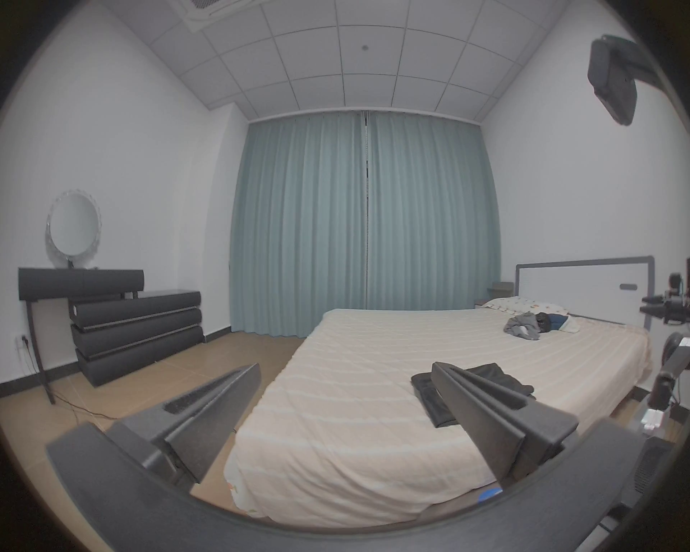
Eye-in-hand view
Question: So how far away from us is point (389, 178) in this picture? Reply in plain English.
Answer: It's 1.94 m away.

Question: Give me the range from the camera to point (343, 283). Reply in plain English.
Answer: Its depth is about 1.99 m.

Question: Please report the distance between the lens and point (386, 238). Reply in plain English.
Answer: 1.96 m or so.

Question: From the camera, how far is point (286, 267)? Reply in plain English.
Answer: The depth is 2.03 m.

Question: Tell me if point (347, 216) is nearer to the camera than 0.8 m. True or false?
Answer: False.

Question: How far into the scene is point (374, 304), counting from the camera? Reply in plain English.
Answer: Depth: 1.97 m.

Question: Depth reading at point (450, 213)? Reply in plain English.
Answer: Looks like 1.90 m.

